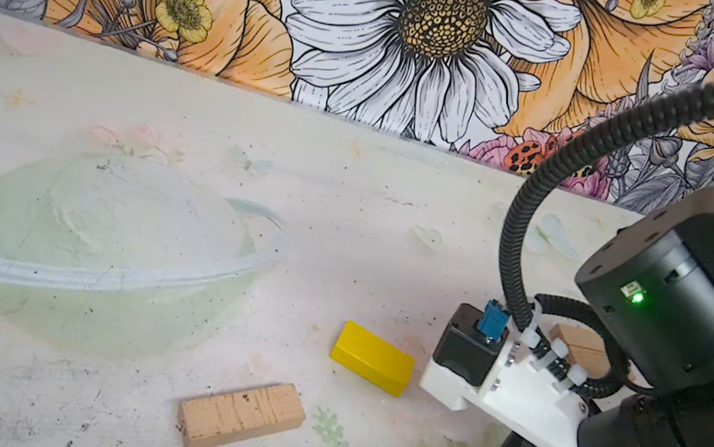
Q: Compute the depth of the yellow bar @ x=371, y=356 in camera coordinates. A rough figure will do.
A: 39 cm
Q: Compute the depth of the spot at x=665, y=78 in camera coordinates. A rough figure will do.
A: 74 cm
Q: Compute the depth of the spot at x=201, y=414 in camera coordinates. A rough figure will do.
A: 31 cm
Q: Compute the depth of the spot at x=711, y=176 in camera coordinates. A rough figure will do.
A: 87 cm
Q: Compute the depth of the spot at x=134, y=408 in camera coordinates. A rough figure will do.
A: 31 cm
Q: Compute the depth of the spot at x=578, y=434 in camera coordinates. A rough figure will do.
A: 27 cm
